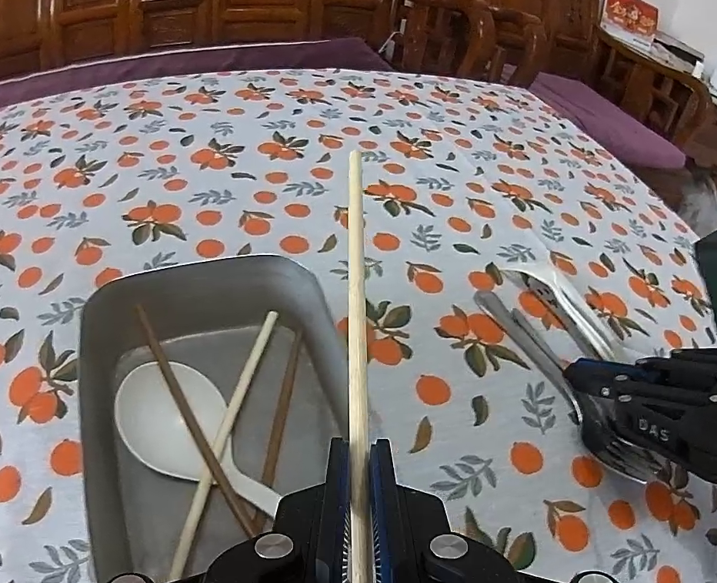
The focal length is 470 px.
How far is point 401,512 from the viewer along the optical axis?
8.9cm

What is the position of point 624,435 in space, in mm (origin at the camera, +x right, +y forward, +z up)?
(133, 202, -69)

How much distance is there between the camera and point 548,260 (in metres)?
0.384

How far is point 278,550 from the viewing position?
2.91 inches

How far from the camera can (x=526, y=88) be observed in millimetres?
879

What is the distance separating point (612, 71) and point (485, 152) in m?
1.250

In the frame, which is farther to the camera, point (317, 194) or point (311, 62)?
point (311, 62)

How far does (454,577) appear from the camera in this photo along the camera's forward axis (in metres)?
0.069

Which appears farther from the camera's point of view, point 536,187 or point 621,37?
point 621,37

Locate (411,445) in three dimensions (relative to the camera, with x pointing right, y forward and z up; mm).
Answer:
(28, 240, -81)

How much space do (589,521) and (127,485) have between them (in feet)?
0.800

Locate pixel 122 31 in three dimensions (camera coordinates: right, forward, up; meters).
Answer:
(-0.615, 1.004, 0.700)

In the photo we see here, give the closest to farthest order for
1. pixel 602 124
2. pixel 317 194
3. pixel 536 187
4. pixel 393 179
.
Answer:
pixel 317 194, pixel 393 179, pixel 536 187, pixel 602 124

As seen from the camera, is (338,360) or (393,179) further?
(393,179)

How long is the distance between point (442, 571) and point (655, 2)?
222.6 cm

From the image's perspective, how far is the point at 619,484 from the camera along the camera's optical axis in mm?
235

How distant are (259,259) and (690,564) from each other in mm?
313

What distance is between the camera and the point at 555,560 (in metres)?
0.199

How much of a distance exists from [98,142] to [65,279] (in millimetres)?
224

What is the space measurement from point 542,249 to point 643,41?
168.0 cm

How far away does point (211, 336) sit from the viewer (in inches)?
10.56

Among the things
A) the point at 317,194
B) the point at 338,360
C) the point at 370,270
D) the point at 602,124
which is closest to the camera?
the point at 338,360

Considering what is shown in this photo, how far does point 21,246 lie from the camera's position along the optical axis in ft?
1.010
